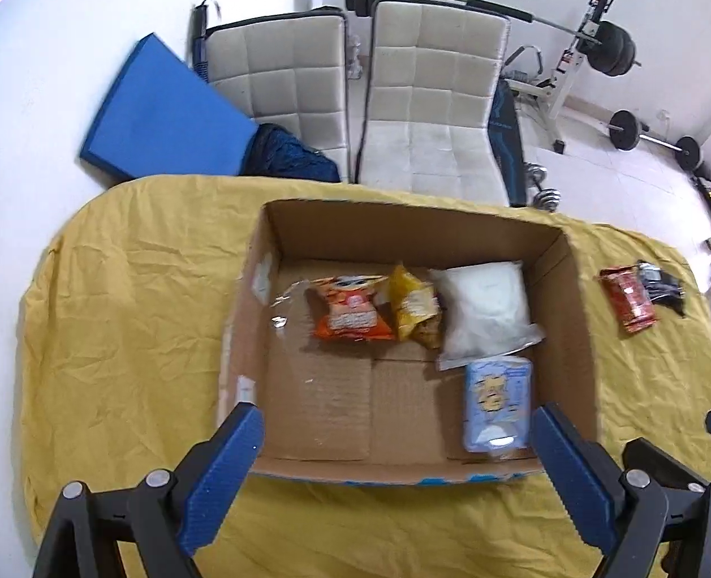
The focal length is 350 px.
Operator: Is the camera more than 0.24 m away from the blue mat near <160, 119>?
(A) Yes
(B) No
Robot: (A) Yes
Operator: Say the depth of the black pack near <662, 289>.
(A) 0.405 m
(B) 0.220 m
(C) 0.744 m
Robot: (A) 0.405 m
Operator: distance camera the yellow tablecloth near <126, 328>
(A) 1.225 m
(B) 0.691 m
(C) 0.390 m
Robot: (C) 0.390 m
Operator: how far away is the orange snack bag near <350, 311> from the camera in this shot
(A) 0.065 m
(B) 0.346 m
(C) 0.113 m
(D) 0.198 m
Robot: (B) 0.346 m
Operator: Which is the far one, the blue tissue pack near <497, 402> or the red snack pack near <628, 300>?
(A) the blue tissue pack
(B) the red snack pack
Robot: (B) the red snack pack
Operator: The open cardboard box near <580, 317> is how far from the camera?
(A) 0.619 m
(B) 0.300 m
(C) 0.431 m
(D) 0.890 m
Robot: (B) 0.300 m
